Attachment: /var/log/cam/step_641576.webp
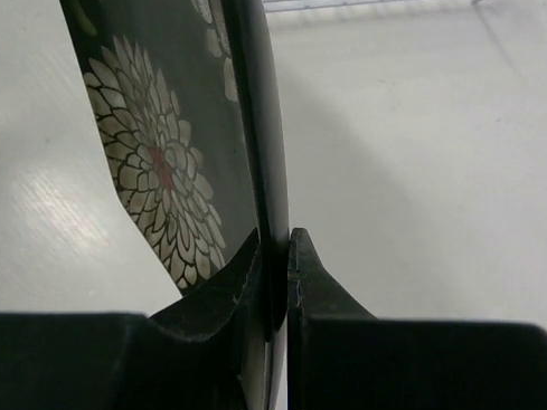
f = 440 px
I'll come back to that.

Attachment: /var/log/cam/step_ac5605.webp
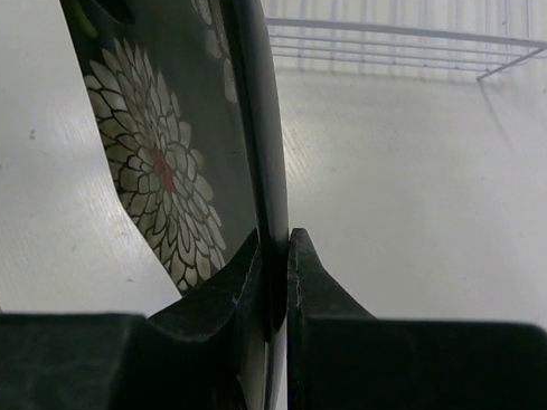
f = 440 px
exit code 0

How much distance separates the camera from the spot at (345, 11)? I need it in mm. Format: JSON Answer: {"result_mm": 426}
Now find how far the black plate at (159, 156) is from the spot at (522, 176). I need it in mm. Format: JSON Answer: {"result_mm": 348}
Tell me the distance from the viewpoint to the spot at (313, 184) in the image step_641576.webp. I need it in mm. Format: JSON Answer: {"result_mm": 331}
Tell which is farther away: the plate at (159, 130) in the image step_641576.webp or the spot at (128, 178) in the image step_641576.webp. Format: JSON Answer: {"result": "spot at (128, 178) in the image step_641576.webp"}
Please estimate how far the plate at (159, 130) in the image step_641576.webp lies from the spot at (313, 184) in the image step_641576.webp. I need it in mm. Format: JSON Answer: {"result_mm": 145}
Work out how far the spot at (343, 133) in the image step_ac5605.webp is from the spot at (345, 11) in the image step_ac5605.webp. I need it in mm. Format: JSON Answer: {"result_mm": 126}
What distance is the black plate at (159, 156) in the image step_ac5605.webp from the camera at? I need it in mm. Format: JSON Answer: {"result_mm": 235}
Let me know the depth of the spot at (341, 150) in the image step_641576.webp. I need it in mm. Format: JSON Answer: {"result_mm": 334}
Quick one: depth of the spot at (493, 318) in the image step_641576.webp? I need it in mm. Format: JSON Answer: {"result_mm": 350}
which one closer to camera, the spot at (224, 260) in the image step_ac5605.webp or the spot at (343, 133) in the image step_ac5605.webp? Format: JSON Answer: {"result": "spot at (224, 260) in the image step_ac5605.webp"}
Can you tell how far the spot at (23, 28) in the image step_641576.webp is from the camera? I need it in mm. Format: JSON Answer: {"result_mm": 304}
